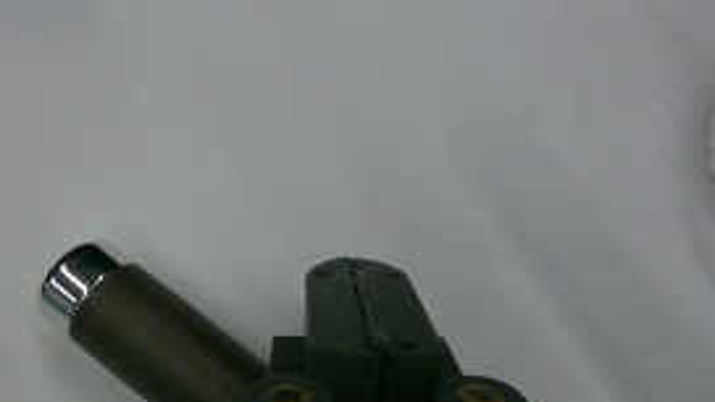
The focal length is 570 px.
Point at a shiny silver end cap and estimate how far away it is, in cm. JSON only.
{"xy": [85, 266], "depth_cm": 11.3}
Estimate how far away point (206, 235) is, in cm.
13.2
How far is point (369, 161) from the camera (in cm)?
14.1
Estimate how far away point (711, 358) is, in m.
0.122
